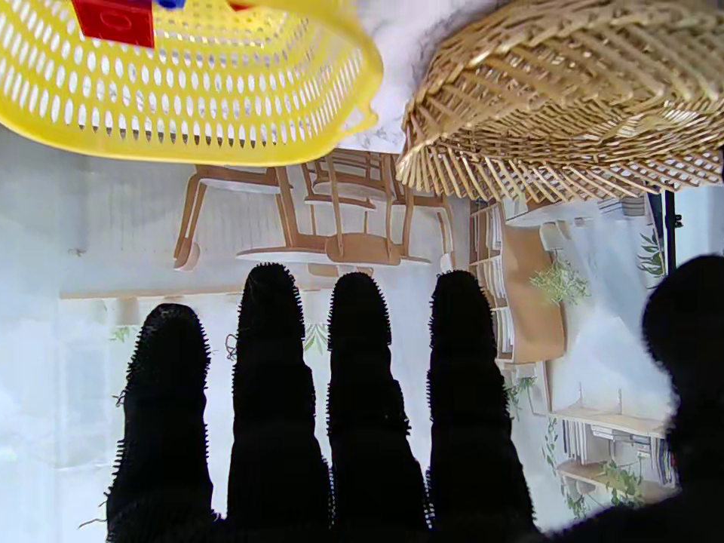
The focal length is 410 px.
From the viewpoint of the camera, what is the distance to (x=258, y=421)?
90 millimetres

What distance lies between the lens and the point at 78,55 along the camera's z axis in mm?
223

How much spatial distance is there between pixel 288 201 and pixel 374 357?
626 mm

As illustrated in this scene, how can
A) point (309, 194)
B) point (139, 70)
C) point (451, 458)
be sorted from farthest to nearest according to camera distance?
point (309, 194), point (139, 70), point (451, 458)

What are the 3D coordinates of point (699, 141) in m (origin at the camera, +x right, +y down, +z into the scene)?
(0.288, -0.111, 0.342)

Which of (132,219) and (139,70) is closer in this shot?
(139,70)

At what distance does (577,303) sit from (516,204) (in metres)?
0.305

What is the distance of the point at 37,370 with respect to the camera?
20.44 inches

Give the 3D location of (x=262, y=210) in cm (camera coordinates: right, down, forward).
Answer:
(-16.3, -10.0, 68.2)

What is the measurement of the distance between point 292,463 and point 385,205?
754 millimetres

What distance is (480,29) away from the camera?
0.235 m

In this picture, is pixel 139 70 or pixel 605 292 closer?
pixel 139 70

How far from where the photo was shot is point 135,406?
95 millimetres

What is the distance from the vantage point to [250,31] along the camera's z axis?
0.233m

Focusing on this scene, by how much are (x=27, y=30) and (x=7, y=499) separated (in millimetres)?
548

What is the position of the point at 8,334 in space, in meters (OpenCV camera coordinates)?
(-0.437, 0.078, 0.514)

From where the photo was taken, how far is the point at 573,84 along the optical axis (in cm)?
19.3

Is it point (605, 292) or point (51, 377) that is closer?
point (51, 377)

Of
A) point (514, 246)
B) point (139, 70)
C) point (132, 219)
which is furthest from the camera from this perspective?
point (514, 246)

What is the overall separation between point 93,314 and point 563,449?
105.7cm

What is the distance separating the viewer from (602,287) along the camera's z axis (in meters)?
1.109

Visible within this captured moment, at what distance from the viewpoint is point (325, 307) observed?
27.51 inches

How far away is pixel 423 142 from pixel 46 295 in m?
0.542
